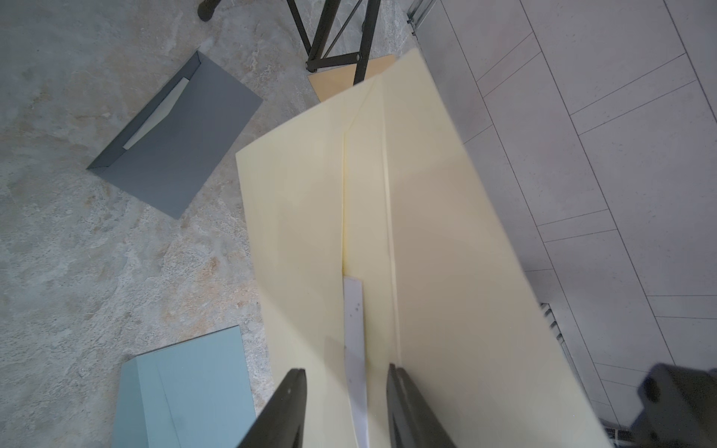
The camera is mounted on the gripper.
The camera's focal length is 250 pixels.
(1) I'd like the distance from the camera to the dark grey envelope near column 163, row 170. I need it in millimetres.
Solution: 323
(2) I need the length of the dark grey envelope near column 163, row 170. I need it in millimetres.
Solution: 212
